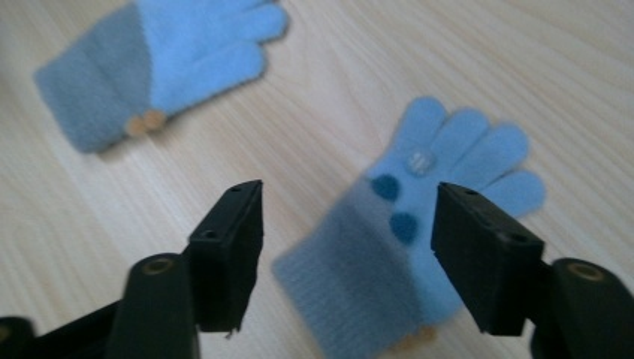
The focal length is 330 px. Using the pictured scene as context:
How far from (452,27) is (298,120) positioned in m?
0.096

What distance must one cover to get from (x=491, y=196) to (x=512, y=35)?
0.089 m

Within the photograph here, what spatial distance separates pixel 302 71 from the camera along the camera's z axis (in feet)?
0.571

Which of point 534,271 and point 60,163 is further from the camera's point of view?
point 60,163

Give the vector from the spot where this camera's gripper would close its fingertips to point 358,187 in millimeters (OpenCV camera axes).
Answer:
(10, -3, 39)

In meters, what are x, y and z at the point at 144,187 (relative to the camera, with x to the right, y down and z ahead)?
(-0.089, 0.004, 0.167)

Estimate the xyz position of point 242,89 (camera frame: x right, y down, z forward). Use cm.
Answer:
(-3.9, -4.8, 17.4)

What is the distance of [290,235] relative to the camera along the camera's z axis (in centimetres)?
15.7

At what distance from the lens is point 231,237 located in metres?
0.071

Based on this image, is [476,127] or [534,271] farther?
[476,127]

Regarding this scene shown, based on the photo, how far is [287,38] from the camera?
0.178m

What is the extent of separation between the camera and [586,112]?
0.158 metres

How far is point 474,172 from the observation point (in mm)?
150

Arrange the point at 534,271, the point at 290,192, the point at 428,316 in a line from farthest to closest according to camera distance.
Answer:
the point at 290,192, the point at 428,316, the point at 534,271

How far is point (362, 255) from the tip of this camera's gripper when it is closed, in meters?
0.039

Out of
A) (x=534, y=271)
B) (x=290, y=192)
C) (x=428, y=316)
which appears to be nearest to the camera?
(x=534, y=271)

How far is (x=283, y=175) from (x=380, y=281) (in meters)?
0.068

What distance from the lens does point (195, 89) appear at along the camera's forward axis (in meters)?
0.166

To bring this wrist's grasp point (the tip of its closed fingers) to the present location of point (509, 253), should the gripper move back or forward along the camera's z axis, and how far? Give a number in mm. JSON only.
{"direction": "back", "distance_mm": 47}

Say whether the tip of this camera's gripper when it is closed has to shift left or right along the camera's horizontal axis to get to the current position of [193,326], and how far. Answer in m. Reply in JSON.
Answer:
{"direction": "left", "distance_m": 0.028}

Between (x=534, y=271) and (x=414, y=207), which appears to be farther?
(x=414, y=207)

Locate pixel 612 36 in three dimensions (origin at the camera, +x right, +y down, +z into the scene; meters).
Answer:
(0.151, -0.073, 0.165)

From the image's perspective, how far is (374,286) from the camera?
136 mm

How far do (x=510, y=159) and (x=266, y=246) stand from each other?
12.4cm

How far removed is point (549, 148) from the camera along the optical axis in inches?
6.15

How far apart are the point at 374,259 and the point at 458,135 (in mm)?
72
